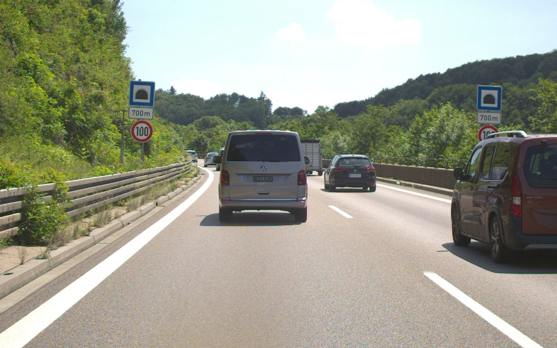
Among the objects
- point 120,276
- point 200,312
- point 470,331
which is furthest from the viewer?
point 120,276

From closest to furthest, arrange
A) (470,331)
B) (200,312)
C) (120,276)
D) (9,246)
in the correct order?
1. (470,331)
2. (200,312)
3. (120,276)
4. (9,246)

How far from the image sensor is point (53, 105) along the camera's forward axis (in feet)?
117

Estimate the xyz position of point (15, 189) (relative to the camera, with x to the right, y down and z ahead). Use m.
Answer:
(-3.52, 0.21, 15.26)

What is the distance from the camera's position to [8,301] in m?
11.3

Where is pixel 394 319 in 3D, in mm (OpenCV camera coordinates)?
(1043, 1302, 10223)

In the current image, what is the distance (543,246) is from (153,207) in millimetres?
13944

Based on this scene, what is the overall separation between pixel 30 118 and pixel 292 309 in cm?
1847

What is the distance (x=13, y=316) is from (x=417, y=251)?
8.26m

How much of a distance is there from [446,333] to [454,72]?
98.7ft

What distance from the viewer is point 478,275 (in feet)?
46.1

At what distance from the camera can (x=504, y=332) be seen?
9.66m

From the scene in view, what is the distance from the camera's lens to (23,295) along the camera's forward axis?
11.8m

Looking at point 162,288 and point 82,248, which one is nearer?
point 162,288

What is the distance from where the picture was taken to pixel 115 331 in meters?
9.49

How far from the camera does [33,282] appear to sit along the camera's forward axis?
1271cm

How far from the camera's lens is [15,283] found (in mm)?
11888

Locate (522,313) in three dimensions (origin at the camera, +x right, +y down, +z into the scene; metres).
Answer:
(2.33, 1.32, 10.85)

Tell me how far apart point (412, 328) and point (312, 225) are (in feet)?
42.3

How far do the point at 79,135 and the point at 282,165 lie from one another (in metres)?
20.3

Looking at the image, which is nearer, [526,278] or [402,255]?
[526,278]

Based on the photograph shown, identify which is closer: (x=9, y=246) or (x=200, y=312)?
(x=200, y=312)

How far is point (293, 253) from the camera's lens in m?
16.7
